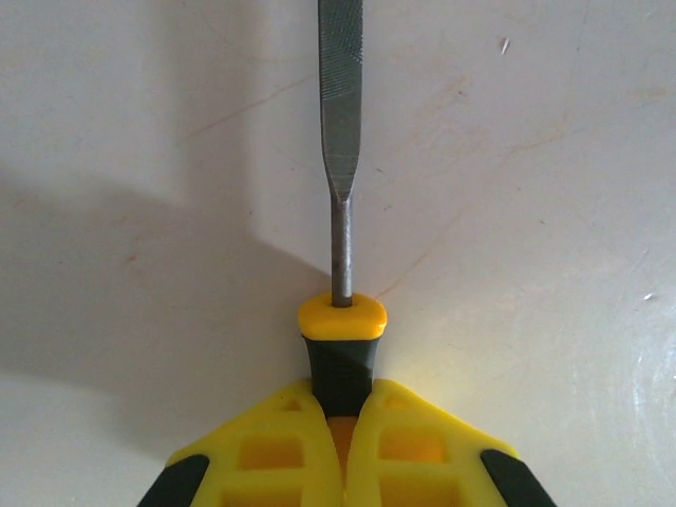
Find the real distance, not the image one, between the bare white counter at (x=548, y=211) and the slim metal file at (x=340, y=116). Close to 4.6 cm.
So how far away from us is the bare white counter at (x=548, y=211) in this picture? Depth: 8.3 cm.
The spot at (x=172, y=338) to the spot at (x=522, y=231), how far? 7.6 cm
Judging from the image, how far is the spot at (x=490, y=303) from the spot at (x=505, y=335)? About 0.9 cm, straight-line.
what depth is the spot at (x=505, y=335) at It's about 9.2 cm away.
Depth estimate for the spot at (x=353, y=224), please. It's 8.2 cm away.
